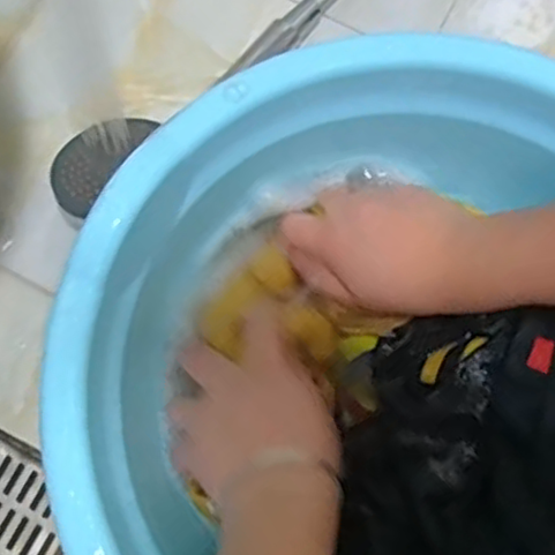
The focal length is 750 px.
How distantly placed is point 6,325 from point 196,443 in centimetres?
18.1

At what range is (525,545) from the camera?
0.420 m

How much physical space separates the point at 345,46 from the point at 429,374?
0.716 ft

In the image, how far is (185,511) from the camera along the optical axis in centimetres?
45.6

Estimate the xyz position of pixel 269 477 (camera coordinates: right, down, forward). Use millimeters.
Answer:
(-4, 102, 390)

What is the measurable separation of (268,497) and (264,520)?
1.2cm

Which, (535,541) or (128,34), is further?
(128,34)

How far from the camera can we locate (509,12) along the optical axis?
61.5cm

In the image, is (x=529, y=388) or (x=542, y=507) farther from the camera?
(x=529, y=388)

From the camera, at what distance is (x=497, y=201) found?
513mm

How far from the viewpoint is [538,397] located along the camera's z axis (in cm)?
46.2

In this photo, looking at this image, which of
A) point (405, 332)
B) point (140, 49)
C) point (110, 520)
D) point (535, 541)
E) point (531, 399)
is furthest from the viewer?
point (140, 49)

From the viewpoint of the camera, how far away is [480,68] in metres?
0.426

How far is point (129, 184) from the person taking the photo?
1.272 feet

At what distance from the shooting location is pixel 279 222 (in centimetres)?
50.3

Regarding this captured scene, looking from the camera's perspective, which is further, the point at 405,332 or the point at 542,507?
the point at 405,332

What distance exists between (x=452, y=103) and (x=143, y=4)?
288 mm

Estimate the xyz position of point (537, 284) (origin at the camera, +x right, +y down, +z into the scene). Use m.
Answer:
(0.135, 0.003, 0.395)

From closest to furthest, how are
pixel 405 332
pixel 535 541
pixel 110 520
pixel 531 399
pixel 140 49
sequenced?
pixel 110 520 → pixel 535 541 → pixel 531 399 → pixel 405 332 → pixel 140 49

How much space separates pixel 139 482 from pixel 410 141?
0.875ft

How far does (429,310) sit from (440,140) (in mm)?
110

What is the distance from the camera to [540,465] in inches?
17.18

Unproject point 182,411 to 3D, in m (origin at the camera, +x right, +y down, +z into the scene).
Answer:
(-0.058, 0.081, 0.460)
